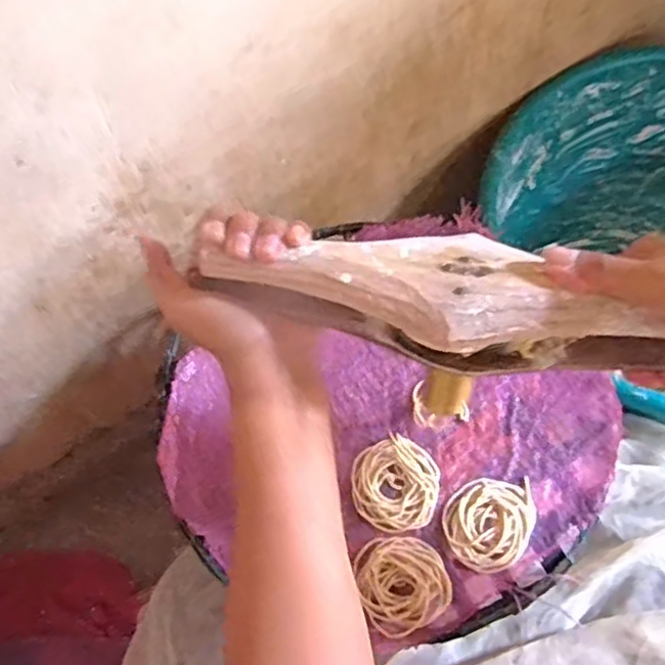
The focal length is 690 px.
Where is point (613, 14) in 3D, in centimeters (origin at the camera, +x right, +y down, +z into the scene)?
(31.1, -34.0, 81.8)

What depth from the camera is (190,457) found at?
1.750 ft

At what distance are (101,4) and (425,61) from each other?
1.043 ft

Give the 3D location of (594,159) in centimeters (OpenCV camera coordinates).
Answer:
(34.5, -21.9, 94.1)

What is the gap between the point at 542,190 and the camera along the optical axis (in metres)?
0.920

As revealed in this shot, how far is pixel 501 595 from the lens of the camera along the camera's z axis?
18.59 inches

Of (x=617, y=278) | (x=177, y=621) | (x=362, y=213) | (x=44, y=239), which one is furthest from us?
(x=362, y=213)

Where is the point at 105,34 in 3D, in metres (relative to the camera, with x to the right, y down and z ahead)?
(-0.141, -0.182, 0.479)

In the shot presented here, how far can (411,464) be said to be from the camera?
52.7cm

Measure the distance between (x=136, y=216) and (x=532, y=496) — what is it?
15.45 inches

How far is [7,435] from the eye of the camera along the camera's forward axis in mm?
687

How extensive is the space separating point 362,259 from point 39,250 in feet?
0.968

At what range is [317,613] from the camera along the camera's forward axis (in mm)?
368

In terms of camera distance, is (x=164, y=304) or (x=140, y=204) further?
(x=140, y=204)

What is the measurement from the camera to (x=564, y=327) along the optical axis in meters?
0.375

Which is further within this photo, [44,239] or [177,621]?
[177,621]

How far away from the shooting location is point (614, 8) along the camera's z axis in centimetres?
81.6

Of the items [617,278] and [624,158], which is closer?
[617,278]

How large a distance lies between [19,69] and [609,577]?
0.574 m

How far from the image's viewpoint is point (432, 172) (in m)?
0.827

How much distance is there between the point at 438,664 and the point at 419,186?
1.738 feet

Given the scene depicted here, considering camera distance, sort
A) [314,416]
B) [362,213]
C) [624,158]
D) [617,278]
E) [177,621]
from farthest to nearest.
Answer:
[624,158] > [362,213] > [177,621] > [314,416] > [617,278]

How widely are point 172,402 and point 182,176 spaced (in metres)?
0.186
